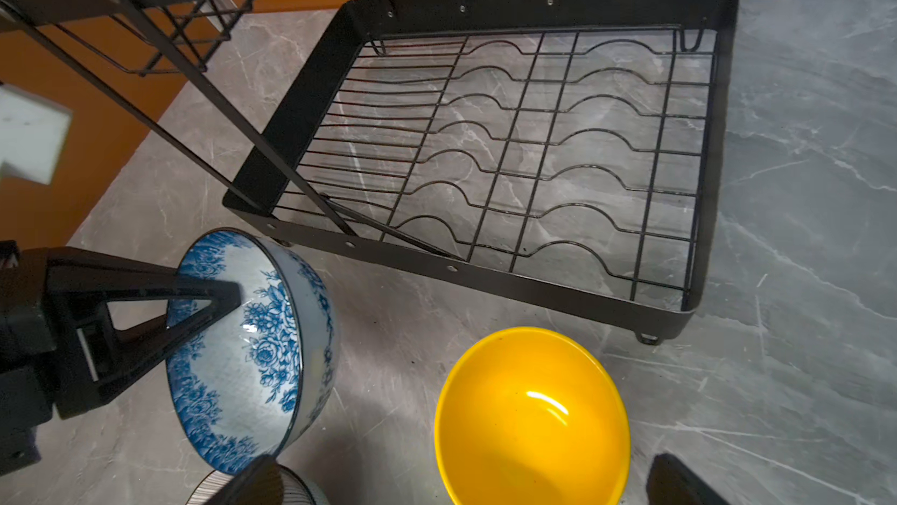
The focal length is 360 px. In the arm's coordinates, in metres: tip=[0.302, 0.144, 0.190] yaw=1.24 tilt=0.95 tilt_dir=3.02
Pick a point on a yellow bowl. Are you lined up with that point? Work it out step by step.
Yellow bowl: pixel (531, 414)
Where the gripper would land, going straight down: (538, 462)
Offset right in the image: about -0.002 m
Offset up in the image: about 0.028 m
Image right, in the arm's axes = (cos(yaw), sin(yaw)) = (cos(1.24), sin(1.24)) = (0.325, 0.946)
Image up, in the arm's axes = (-sin(yaw), cos(yaw)) = (-0.946, 0.325)
Move = offset right * image right + offset up * image up = -0.002 * (0.325, 0.946) + 0.028 * (-0.946, 0.325) = (-0.027, 0.007) m
Target = tip + move = (0.302, 0.144) + (-0.027, 0.007) = (0.275, 0.151) m
Length of the move = sqrt((-0.027)^2 + 0.007^2) = 0.028 m
Lined up (within 0.02 m)? 0.028 >= 0.02, so no
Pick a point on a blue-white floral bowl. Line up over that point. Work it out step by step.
Blue-white floral bowl: pixel (251, 375)
Where the gripper would land, going straight down: (538, 462)
Offset right in the image: about -0.168 m
Offset up in the image: about 0.048 m
Image right, in the arm's axes = (cos(yaw), sin(yaw)) = (cos(1.24), sin(1.24)) = (0.325, 0.946)
Image up, in the arm's axes = (-sin(yaw), cos(yaw)) = (-0.946, 0.325)
Move = offset right * image right + offset up * image up = -0.168 * (0.325, 0.946) + 0.048 * (-0.946, 0.325) = (-0.100, -0.143) m
Target = tip + move = (0.302, 0.144) + (-0.100, -0.143) = (0.202, 0.001) m
Length of the move = sqrt((-0.100)^2 + (-0.143)^2) = 0.174 m
Lined up before the move (within 0.02 m)? 0.174 >= 0.02, so no
